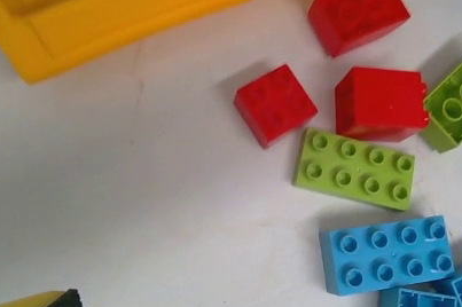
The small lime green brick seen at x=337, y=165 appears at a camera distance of 24.0cm.
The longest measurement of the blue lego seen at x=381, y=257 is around 6.7cm.
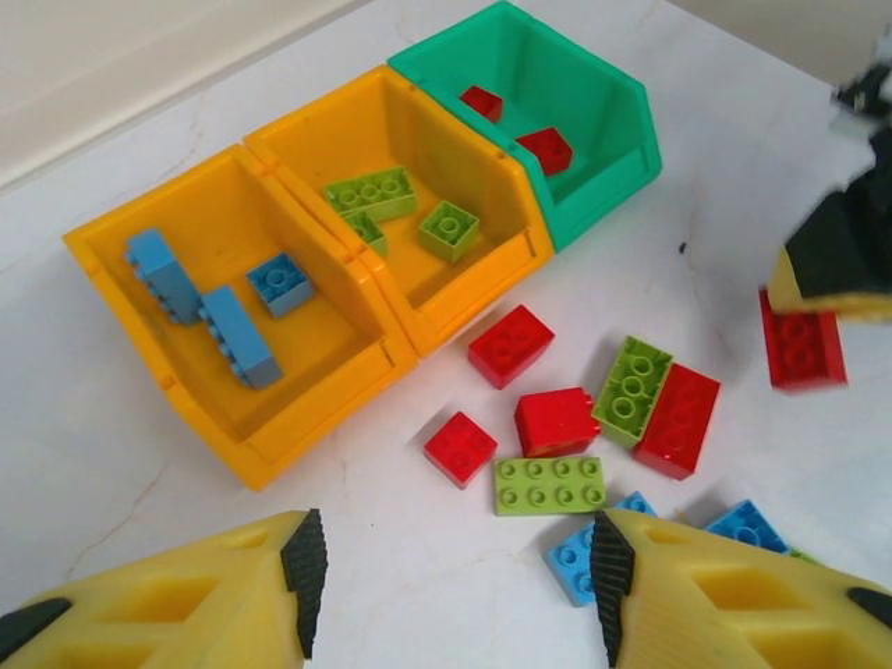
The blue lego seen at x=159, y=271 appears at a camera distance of 32.1cm.
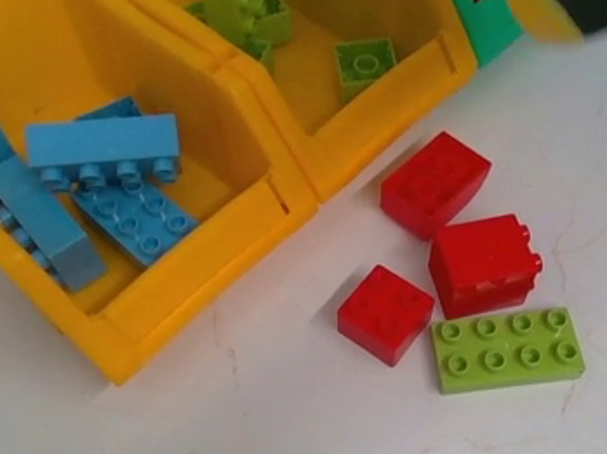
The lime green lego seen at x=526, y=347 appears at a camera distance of 29.8cm.
